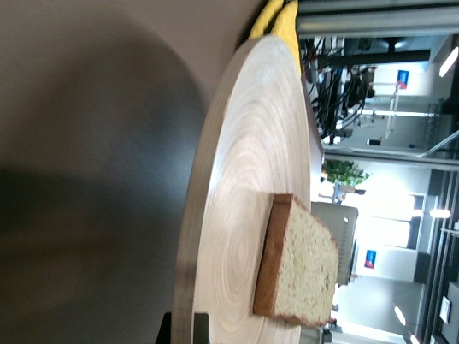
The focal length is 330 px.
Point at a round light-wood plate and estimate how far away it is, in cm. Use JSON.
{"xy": [253, 147], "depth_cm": 24.3}
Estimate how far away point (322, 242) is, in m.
0.345
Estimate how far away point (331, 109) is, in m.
1.305
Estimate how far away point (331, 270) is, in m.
0.369
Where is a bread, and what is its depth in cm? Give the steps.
Location: (299, 264)
Opposite edges: (289, 321), (309, 212)
Span in the image = sqrt((309 - 289)**2 + (321 - 212)**2) = 111 px
Physical span ~ 10.2 cm
Depth = focal length * physical span / span in the image = 330 * 10.2 / 111 = 30.3 cm
